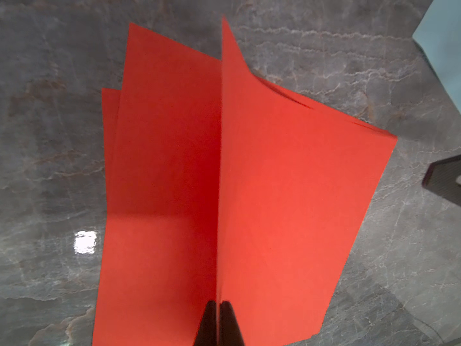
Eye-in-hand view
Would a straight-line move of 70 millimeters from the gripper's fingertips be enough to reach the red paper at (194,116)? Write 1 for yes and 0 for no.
0

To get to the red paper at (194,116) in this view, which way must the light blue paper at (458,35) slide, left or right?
left

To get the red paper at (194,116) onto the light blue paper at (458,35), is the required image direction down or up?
up

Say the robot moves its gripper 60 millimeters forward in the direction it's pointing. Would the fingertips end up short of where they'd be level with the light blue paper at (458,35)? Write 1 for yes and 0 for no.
1

